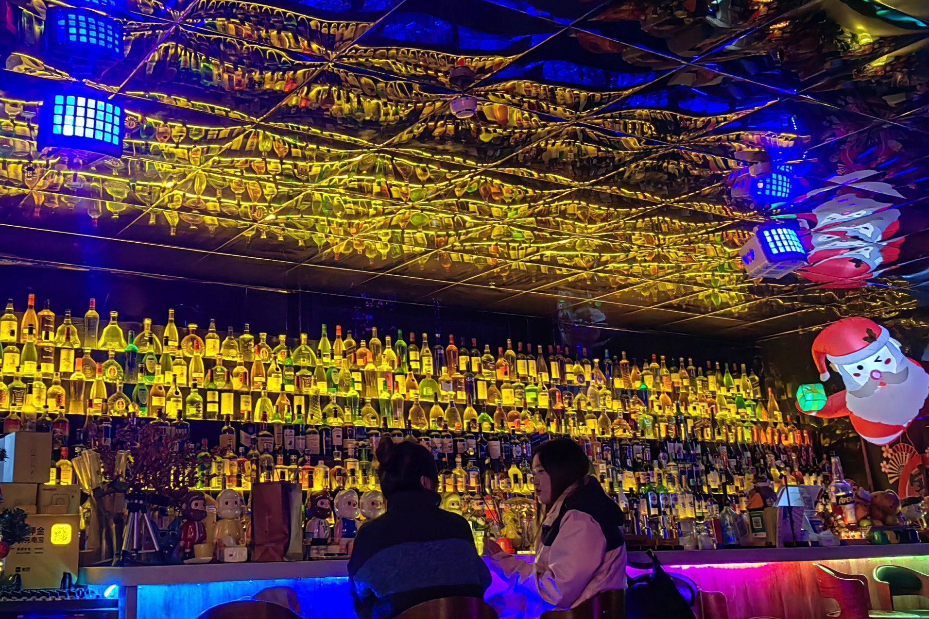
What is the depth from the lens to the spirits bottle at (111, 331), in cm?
612.7
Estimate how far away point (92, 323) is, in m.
6.083
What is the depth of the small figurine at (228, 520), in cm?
414.4
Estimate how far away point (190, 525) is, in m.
3.863
